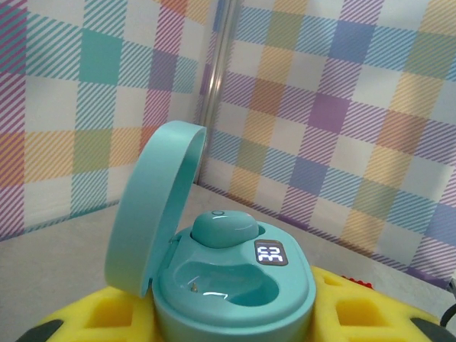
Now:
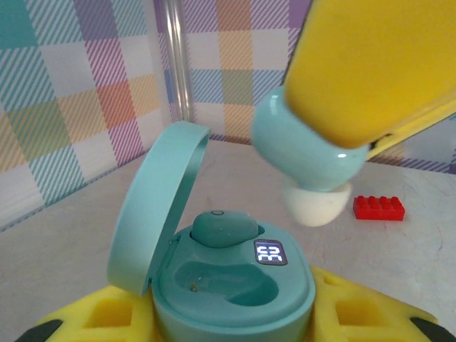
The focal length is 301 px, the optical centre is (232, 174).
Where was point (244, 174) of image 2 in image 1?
hidden
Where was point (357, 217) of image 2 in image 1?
hidden
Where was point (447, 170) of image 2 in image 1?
[406, 271]
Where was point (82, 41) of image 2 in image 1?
[146, 89]
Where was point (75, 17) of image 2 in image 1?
[148, 69]
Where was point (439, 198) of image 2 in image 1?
[400, 293]
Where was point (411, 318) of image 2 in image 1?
on the gripper
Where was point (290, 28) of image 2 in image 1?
[308, 125]
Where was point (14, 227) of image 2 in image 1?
[45, 229]
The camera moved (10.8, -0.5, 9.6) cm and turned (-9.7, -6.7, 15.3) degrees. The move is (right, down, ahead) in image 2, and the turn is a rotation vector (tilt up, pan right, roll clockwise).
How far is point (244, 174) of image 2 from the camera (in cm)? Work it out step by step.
Match in image 1: hidden, so can't triangulate
Depth ≈ 58.7 cm
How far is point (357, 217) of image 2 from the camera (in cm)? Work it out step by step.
Match in image 1: hidden, so can't triangulate
Depth ≈ 43.8 cm
